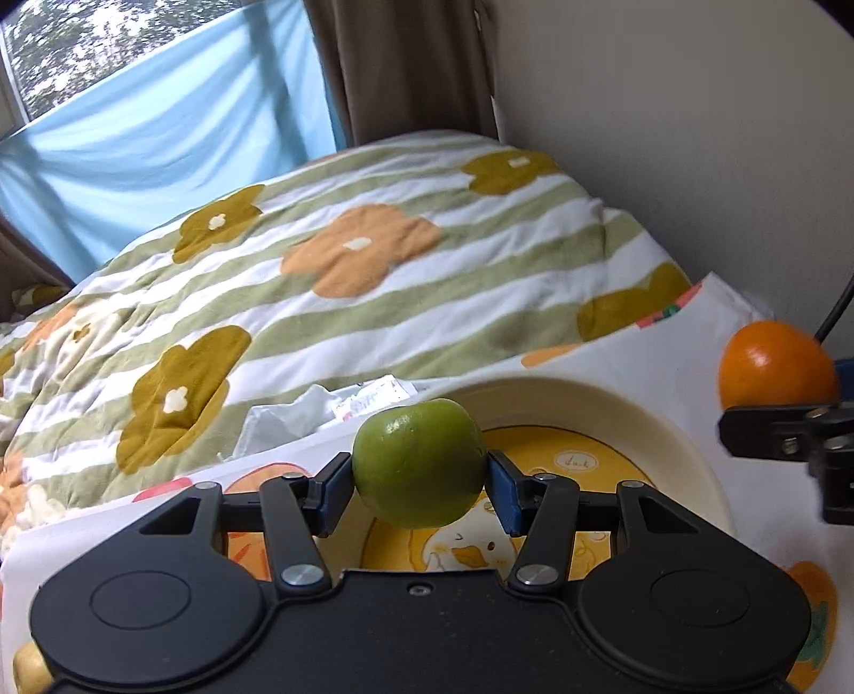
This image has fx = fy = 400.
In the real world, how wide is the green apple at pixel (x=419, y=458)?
Around 1.8 inches.

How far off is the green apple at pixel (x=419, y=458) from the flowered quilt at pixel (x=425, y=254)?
Around 22.8 inches.

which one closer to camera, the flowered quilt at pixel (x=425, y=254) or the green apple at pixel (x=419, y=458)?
The green apple.

